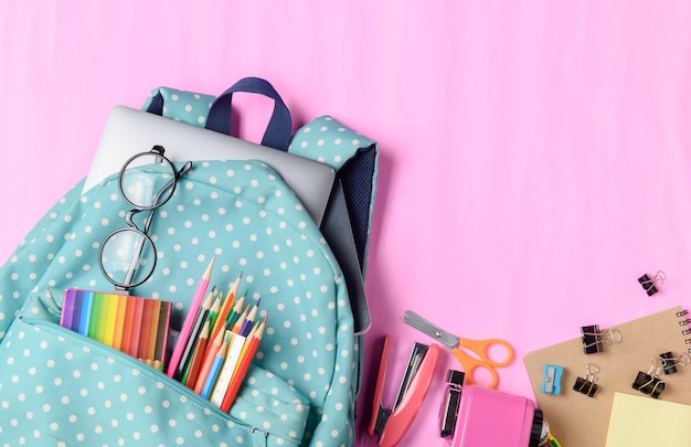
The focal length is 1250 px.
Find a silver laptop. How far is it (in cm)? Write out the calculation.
Pixel: (203, 146)
Edge pixels: (102, 135), (333, 179)
Apparent size = sqrt((333 - 102)**2 + (179 - 135)**2) = 235 px
Physical size ~ 23.0 cm
Distance = focal length * physical size / apparent size = 1250 * 23.0 / 235 = 122.3 cm
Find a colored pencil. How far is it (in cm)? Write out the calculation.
Pixel: (190, 320)
Edge pixels: (169, 375), (213, 257)
Apparent size = sqrt((213 - 169)**2 + (375 - 257)**2) = 126 px
Physical size ~ 11.5 cm
Distance = focal length * physical size / apparent size = 1250 * 11.5 / 126 = 114.1 cm
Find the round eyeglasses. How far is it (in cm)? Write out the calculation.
Pixel: (141, 197)
Edge pixels: (117, 288), (160, 146)
Apparent size = sqrt((160 - 117)**2 + (288 - 146)**2) = 148 px
Physical size ~ 14.0 cm
Distance = focal length * physical size / apparent size = 1250 * 14.0 / 148 = 118.2 cm
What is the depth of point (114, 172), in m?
1.207
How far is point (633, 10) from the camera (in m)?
1.304
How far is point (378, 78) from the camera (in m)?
1.314
